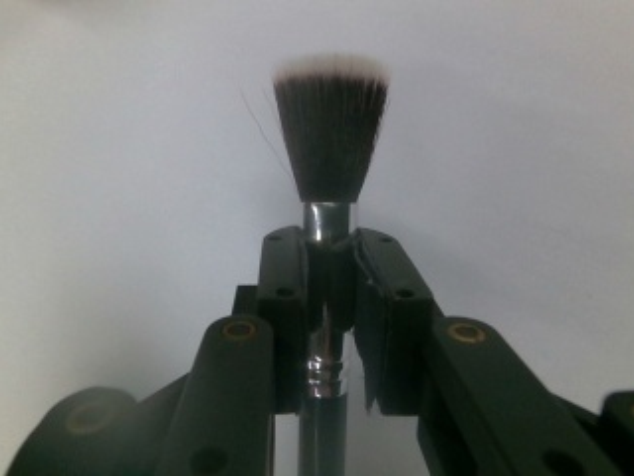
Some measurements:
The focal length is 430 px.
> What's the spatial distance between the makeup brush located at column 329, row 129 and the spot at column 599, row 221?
11.2 cm
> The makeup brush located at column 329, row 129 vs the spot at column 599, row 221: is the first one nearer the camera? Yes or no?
Yes
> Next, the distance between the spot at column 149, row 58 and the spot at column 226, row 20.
3.9 cm
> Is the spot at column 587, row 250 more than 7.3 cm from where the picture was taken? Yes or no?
Yes
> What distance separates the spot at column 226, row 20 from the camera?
18.9 cm
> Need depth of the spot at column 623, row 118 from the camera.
15.1 cm
